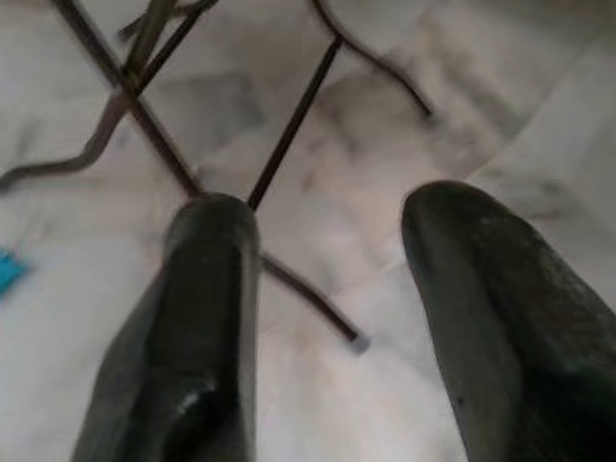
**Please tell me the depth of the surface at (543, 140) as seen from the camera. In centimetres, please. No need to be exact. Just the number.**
96

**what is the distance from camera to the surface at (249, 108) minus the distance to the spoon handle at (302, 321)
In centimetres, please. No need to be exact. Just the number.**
Not visible.

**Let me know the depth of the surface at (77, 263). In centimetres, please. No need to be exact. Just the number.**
79

